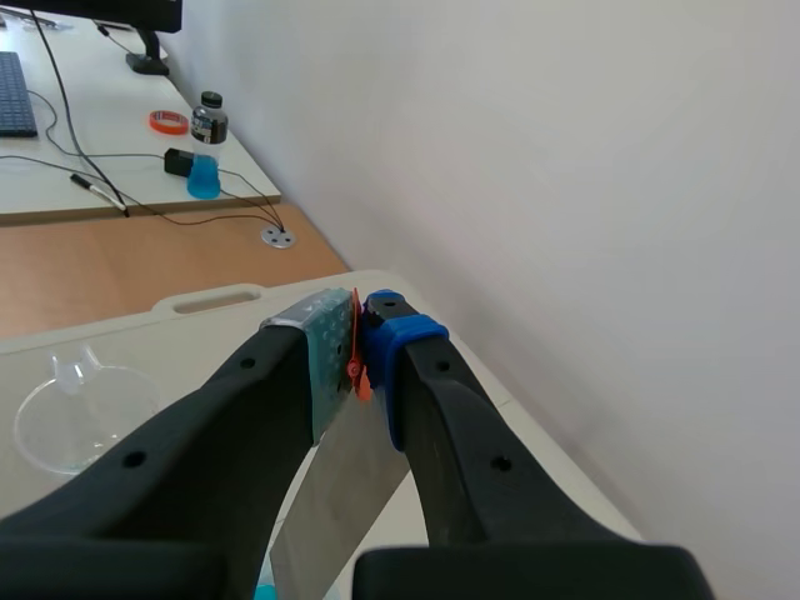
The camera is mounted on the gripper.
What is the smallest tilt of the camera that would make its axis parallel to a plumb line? 52 degrees
